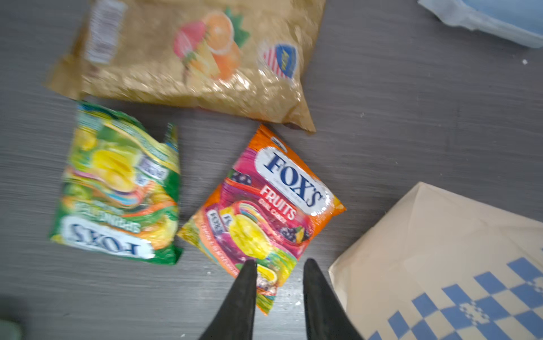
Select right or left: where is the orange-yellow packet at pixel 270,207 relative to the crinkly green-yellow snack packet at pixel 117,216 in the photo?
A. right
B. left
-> A
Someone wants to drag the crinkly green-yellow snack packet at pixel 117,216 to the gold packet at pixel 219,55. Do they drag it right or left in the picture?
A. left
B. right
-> B
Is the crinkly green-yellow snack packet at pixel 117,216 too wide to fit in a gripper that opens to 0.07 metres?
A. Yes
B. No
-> A
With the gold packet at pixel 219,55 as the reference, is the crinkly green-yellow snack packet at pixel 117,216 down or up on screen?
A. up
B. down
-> B
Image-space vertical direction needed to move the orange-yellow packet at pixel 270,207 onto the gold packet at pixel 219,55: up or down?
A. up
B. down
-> A
